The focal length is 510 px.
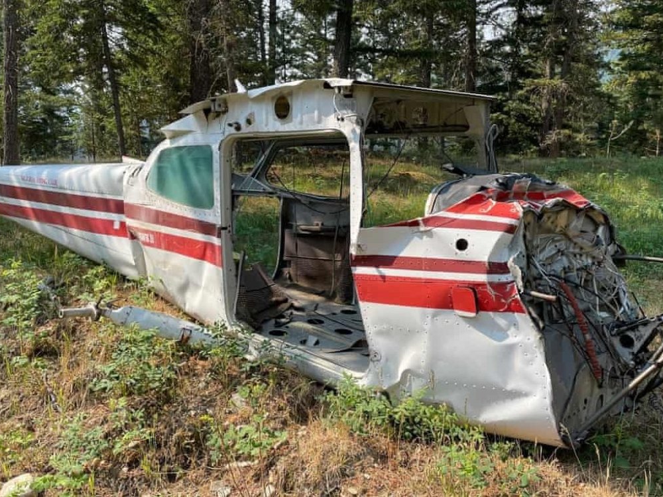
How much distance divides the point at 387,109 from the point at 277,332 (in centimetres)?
216

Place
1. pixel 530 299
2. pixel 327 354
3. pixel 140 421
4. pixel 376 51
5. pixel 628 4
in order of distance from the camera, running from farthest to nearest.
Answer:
pixel 628 4 → pixel 376 51 → pixel 327 354 → pixel 140 421 → pixel 530 299

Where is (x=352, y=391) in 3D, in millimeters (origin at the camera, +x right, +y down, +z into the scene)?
(127, 891, 3190)

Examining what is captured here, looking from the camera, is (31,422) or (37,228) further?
(37,228)

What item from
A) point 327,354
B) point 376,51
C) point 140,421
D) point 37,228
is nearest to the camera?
point 140,421

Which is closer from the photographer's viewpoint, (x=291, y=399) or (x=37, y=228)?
(x=291, y=399)

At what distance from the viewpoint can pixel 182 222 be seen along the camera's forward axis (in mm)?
4380

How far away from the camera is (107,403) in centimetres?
360

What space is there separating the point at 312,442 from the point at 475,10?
13.7 m

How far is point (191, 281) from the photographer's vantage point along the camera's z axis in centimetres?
447

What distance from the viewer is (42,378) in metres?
3.88

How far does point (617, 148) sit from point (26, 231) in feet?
101

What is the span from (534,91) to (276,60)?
9.98m

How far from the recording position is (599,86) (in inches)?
977

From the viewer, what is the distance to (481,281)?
274 cm

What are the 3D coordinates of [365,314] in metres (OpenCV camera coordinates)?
(0.21, 0.40, 3.15)

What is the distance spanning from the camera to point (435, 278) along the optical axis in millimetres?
2870

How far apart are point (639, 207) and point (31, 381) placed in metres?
9.40

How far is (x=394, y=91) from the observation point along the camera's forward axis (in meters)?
3.22

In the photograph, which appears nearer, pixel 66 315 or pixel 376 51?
pixel 66 315

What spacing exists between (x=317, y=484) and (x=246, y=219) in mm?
6350

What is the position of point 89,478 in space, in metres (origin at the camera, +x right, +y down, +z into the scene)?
(-1.38, 1.31, 2.86)

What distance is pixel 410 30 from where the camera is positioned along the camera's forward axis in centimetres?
1457
